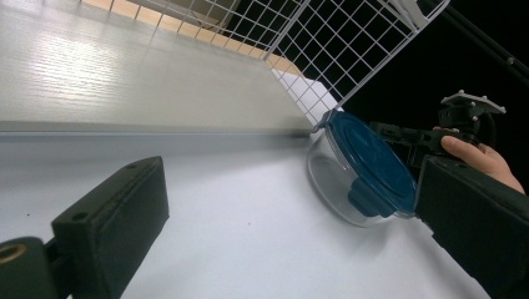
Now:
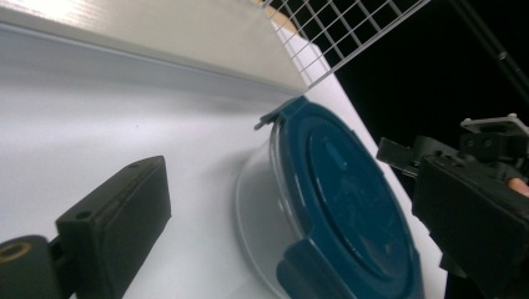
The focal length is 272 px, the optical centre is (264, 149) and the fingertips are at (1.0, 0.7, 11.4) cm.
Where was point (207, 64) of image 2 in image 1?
[218, 127]
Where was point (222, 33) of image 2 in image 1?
[229, 94]
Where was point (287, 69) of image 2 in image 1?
[292, 113]
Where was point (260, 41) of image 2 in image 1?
[263, 93]
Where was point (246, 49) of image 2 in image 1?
[252, 104]
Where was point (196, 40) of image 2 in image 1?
[206, 108]
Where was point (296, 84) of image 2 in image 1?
[302, 126]
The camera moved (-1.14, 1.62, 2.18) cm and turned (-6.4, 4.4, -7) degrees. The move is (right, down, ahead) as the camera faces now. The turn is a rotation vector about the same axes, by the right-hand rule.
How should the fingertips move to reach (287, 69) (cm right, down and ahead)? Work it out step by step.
Same point in image 1: (292, 113)
Lens distortion: small, but the point shifts too little to triangulate reliably
Depth ≈ 35.6 cm
Right of the camera = (x - centre x) · depth / focal length = (287 - 264) · 35.6 / 272 = 3.0 cm
Down from the camera = (y - centre y) · depth / focal length = (69 - 149) · 35.6 / 272 = -10.5 cm
Offset = (right, down, depth) - fingertips = (3.0, -10.5, 35.6) - (1.0, 0.7, 11.4) = (2.0, -11.2, 24.2) cm
Between the fingers? no
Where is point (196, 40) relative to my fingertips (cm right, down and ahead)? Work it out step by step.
Same point in image 1: (206, 108)
Lens distortion: small
With the camera's turn undone = (206, 108) rotated by (6.4, -4.4, 7) degrees = (190, 67)
Disparity in y = 67 - 40 = 27 px
Pixels from centre = 67 - 149 = -82 px
Depth = (focal length · move down - pixels from centre · move ahead) / disparity = (272 · 1.62 - (-82) · 2.18) / 27 = (440.64 - (-178.76)) / 27 = 619.4 / 27 = 22.9 cm
Right of the camera = (x - centre x) · depth / focal length = (196 - 264) · 22.9 / 272 = -5.7 cm
Down from the camera = (y - centre y) · depth / focal length = (40 - 149) · 22.9 / 272 = -9.2 cm
Offset = (right, down, depth) - fingertips = (-5.7, -9.2, 22.9) - (1.0, 0.7, 11.4) = (-6.7, -9.9, 11.5) cm
Between the fingers? no
